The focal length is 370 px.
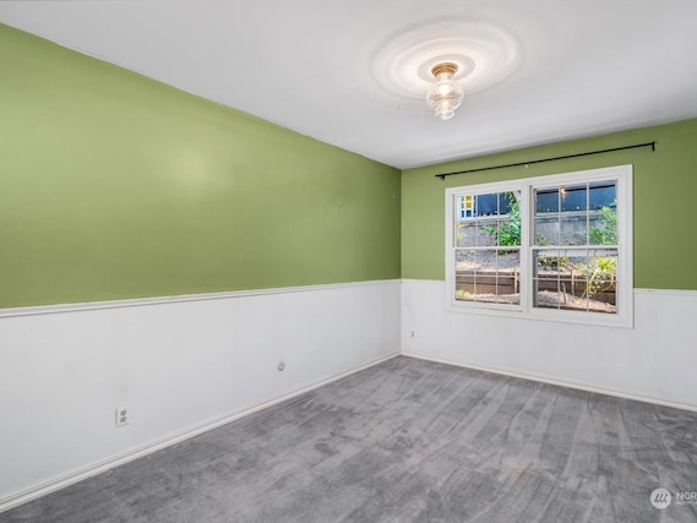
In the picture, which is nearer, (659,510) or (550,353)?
(659,510)

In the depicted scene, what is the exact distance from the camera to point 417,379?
4107 millimetres

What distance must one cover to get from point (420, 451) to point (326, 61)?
2723 mm

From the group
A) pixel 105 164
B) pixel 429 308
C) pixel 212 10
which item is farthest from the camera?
pixel 429 308

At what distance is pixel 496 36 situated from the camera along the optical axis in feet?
6.77

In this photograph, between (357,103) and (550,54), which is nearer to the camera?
(550,54)

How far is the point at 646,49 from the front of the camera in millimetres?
2166

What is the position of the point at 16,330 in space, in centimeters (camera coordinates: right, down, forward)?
(-185, 38, 212)

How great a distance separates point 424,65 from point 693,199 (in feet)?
9.36

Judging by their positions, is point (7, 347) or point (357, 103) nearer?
point (7, 347)

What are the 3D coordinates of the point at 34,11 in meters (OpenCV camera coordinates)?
(-1.63, -1.31, 1.97)

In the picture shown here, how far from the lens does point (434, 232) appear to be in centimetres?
490

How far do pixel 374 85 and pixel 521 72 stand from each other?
3.32 ft

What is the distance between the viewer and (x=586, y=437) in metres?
2.71

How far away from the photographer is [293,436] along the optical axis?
2.80 metres

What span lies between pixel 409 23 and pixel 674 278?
334 centimetres

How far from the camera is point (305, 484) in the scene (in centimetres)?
222

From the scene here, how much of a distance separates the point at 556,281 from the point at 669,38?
253cm

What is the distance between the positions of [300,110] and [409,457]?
2863 mm

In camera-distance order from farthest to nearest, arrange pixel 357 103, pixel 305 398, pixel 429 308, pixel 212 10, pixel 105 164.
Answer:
1. pixel 429 308
2. pixel 305 398
3. pixel 357 103
4. pixel 105 164
5. pixel 212 10

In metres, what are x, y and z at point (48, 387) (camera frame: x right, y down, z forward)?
(-1.75, 0.74, 2.21)

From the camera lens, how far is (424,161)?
186 inches

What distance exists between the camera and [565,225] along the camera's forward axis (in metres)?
3.95
